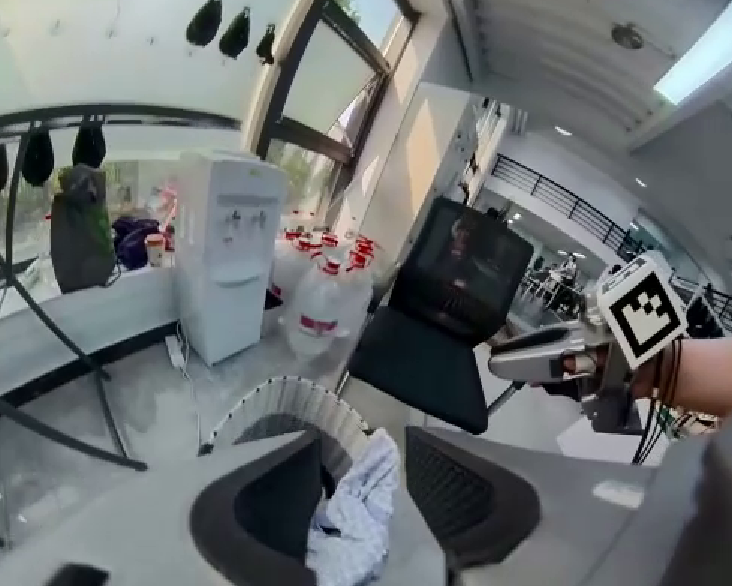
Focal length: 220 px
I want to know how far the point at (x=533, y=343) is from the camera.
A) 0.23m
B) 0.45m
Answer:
A
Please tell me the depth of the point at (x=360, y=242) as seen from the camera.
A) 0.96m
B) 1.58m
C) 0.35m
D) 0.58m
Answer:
B
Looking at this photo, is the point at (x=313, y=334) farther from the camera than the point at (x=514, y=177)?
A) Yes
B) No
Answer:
B
